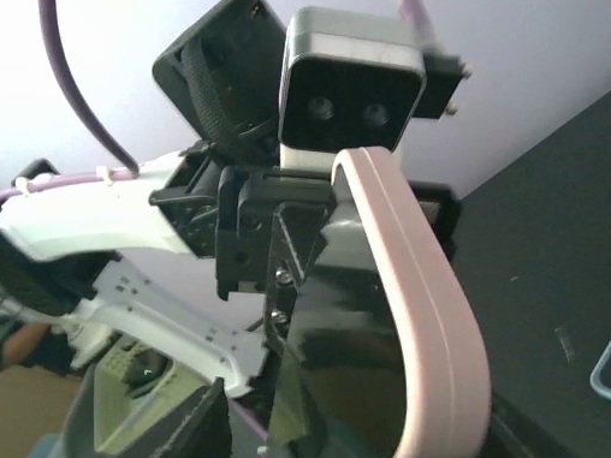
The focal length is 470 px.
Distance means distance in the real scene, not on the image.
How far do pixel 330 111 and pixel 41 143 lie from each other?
0.697 meters

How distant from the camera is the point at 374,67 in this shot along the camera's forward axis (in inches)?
5.60

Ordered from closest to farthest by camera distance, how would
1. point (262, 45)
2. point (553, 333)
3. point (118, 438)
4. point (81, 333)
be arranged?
point (262, 45) < point (553, 333) < point (118, 438) < point (81, 333)

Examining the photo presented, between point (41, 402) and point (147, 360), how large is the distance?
7.848 ft

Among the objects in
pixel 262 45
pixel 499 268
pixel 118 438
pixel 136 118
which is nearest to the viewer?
pixel 262 45

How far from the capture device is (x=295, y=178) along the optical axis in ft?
0.619

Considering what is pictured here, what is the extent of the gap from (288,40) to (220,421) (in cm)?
11.5

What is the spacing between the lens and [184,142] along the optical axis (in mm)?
724

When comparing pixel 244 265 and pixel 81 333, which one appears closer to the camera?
pixel 244 265

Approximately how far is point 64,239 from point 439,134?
54.6 centimetres

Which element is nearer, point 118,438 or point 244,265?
point 244,265

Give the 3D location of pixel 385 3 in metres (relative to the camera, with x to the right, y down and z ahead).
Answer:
(0.108, -0.303, 0.633)

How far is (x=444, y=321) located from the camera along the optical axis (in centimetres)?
6.8

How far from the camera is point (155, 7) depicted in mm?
628

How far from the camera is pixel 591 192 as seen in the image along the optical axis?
0.558m

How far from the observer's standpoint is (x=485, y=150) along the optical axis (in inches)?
28.91

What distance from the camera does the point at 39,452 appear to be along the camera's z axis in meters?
1.352

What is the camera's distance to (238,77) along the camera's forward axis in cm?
22.8

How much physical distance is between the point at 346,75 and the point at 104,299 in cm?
39.7

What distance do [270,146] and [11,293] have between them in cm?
34.1

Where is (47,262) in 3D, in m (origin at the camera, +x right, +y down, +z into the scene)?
(-0.230, 0.030, 0.429)

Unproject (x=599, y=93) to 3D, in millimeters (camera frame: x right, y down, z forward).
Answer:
(449, -208, 697)

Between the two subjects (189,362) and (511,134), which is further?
(511,134)
